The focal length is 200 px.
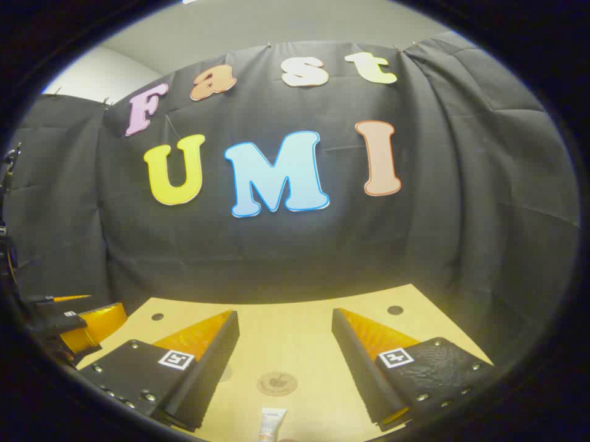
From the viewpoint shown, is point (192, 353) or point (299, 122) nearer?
point (192, 353)

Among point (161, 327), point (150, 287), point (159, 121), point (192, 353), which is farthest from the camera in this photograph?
point (150, 287)

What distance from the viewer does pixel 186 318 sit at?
0.561 meters

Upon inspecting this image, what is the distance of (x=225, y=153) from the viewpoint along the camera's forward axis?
0.724 meters

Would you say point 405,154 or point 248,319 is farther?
point 405,154

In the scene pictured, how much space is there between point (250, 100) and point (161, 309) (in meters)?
1.082

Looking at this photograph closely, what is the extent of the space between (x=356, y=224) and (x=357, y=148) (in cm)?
34.0

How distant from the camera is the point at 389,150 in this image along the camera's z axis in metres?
0.696

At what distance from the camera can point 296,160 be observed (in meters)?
0.717

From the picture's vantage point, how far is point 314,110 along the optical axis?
2.287ft

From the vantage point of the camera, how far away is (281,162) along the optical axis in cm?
72.0

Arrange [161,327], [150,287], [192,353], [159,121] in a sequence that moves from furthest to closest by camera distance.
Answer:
[150,287] > [159,121] > [161,327] > [192,353]

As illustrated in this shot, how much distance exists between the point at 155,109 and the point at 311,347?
130.5cm

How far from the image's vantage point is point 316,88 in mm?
684

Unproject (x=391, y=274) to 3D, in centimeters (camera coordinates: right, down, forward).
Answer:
(41.5, 25.8, 75.1)

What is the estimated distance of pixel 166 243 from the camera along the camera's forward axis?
0.756 m

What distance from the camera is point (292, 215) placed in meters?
0.739

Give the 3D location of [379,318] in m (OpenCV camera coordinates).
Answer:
(0.254, 0.326, 0.482)

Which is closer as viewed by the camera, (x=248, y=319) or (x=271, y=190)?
(x=248, y=319)

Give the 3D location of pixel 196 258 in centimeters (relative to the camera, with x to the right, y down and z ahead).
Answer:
(-42.6, 18.5, 77.2)

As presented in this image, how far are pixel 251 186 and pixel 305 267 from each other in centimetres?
41.5

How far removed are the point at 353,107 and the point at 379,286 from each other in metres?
0.875

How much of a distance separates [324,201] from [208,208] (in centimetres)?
46.0
